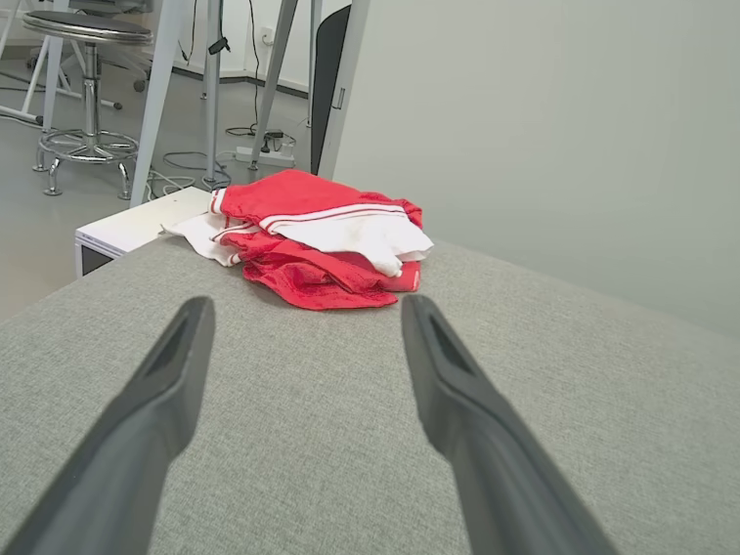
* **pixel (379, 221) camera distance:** 44.5 cm
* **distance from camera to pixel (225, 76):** 307.0 cm
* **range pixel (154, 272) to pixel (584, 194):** 61.4 cm
